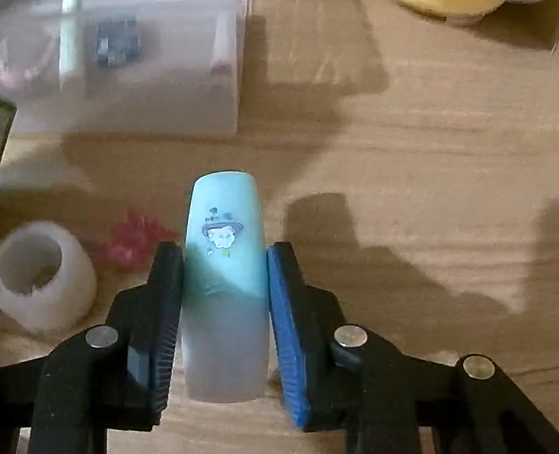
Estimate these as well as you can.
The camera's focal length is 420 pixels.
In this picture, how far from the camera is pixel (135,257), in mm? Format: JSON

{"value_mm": 162}

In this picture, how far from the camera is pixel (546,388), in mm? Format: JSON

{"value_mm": 134}

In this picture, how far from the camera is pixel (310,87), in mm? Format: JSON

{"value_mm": 218}

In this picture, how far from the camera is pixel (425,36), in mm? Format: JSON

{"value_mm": 247}

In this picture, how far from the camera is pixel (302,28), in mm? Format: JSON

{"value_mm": 249}

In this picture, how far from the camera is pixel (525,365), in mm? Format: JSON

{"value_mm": 139}

